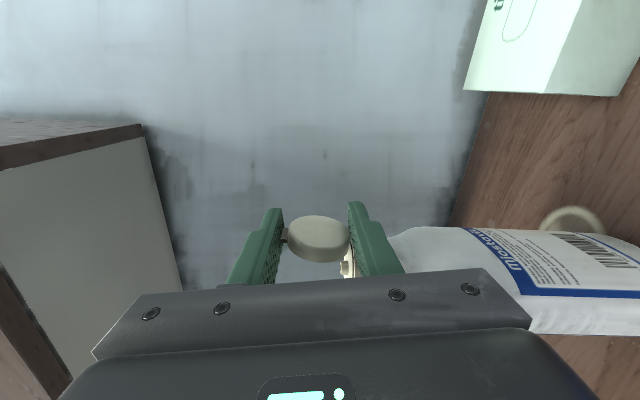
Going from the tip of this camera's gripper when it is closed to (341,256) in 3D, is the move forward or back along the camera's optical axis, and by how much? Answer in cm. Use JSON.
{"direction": "back", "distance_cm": 2.4}

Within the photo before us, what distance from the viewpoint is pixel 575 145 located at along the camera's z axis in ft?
0.686

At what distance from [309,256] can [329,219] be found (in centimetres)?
3.6

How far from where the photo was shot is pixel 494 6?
231 mm

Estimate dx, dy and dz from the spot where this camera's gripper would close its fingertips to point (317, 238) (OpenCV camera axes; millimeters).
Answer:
(1, 11, -25)

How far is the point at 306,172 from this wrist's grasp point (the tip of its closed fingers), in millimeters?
218

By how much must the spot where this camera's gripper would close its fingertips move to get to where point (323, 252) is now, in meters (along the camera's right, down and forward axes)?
(0.005, 0.017, -0.031)

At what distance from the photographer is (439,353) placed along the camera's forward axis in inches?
2.00

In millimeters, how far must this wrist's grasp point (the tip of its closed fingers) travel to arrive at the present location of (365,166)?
229

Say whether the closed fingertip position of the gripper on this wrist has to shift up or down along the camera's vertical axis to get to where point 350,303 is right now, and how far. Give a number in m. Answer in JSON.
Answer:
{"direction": "down", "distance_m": 0.017}

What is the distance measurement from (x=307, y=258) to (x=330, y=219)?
0.037m

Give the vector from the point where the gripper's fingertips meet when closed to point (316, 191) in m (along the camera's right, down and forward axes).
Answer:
(-0.003, -0.026, 0.223)

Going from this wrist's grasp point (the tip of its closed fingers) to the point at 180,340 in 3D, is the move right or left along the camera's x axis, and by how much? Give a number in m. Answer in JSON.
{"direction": "left", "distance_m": 0.032}

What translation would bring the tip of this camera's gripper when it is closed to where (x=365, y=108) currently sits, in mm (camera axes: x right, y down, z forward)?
(68, -142, 172)

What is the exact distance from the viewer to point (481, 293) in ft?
0.214

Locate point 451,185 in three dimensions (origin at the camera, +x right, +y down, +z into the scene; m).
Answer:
(0.215, -0.024, 0.385)

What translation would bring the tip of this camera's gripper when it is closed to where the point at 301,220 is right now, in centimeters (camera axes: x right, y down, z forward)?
(-0.9, 0.2, -0.8)

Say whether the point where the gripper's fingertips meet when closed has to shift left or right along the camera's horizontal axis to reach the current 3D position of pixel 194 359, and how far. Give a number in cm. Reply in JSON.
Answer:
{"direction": "left", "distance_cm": 2.6}

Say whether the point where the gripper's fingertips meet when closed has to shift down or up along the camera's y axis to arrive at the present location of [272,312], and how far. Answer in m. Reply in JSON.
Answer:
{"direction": "down", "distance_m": 0.019}

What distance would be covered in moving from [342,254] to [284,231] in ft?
0.130
